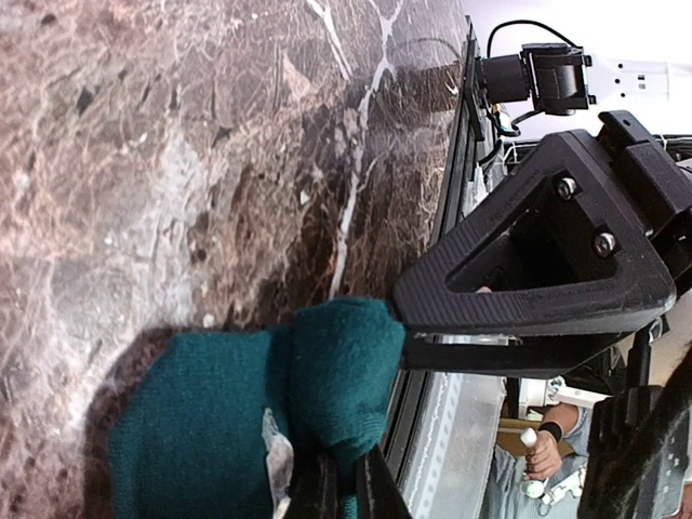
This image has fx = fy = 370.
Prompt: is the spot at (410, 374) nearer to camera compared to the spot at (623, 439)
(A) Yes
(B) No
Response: (B)

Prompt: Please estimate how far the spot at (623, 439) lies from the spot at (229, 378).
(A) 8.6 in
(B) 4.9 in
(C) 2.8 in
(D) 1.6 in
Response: (B)

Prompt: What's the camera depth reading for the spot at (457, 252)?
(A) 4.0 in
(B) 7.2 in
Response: (A)

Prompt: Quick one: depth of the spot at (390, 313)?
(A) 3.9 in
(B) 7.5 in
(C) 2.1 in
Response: (A)

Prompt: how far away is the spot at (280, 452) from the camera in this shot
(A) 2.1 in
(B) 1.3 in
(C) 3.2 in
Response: (C)

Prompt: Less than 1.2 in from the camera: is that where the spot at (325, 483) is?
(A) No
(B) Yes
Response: (A)

